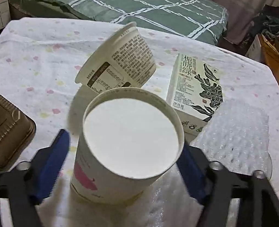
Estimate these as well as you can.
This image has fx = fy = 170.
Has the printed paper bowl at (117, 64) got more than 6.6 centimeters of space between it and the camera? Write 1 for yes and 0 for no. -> 1
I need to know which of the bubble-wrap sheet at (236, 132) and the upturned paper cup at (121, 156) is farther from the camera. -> the bubble-wrap sheet
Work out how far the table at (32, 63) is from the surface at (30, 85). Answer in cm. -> about 4.3 centimeters
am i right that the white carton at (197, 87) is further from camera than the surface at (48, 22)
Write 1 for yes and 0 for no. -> 0
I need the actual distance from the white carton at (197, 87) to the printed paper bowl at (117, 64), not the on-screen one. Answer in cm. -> about 10.9 centimeters
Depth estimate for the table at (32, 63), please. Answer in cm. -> about 19.3 centimeters
